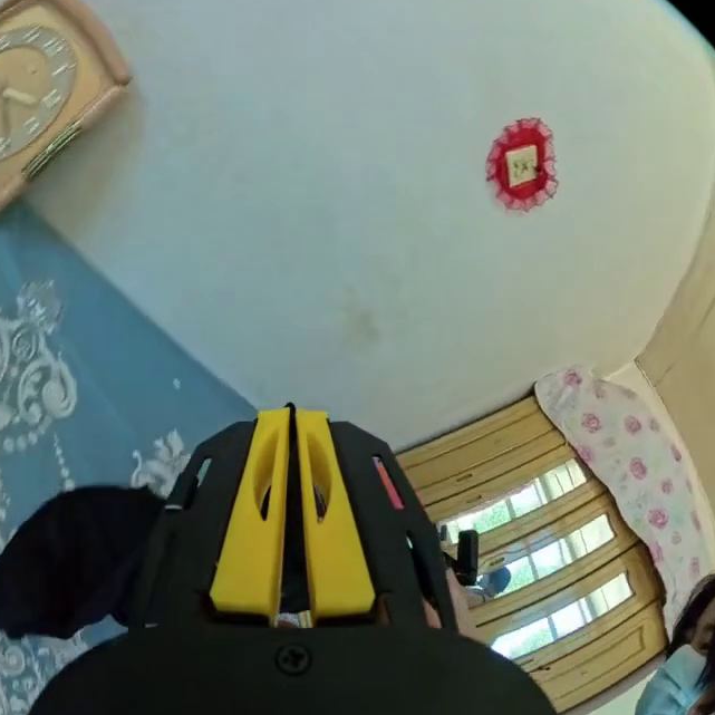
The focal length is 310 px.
1. I want to know how far pixel (477, 426) is from the camera. [centimetres]
215.7 cm
2. which one closer to camera, pixel (324, 341) or pixel (433, 424)?
pixel (324, 341)
3. So how far away from us is pixel (210, 319) in this picture (centimetres)?
92.6 cm
4. Give me the difference in range between pixel (511, 572) and pixel (109, 432), the first being farther. [centimetres]
109.6 cm
5. how far is it pixel (210, 319) to pixel (324, 341)
[centimetres]
42.4 cm
